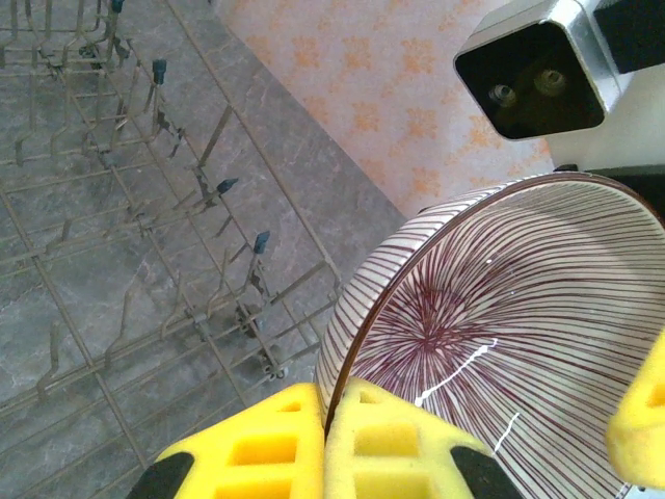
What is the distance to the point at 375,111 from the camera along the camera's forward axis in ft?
2.121

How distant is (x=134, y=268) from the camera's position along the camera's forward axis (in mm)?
388

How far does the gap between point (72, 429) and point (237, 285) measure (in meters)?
0.191

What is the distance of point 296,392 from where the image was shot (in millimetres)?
83

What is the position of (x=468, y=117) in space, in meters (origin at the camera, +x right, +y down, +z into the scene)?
(0.200, -0.188, 0.578)

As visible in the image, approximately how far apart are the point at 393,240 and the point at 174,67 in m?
0.546

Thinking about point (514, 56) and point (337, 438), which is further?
point (514, 56)

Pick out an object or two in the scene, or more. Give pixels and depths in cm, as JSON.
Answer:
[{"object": "bowl", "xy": [499, 333], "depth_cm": 14.4}]

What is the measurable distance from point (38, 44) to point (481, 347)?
0.537 metres

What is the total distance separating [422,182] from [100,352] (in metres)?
0.516

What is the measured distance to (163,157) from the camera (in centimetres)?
46.1

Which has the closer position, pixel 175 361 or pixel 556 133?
pixel 556 133

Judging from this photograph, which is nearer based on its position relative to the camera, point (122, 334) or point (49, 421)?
point (49, 421)

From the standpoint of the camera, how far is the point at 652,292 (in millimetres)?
125

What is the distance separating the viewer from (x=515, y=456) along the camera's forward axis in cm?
13.5

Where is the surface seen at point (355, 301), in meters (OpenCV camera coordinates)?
(0.006, 0.011, 0.085)

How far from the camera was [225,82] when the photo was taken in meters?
0.573

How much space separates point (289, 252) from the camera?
49.6cm
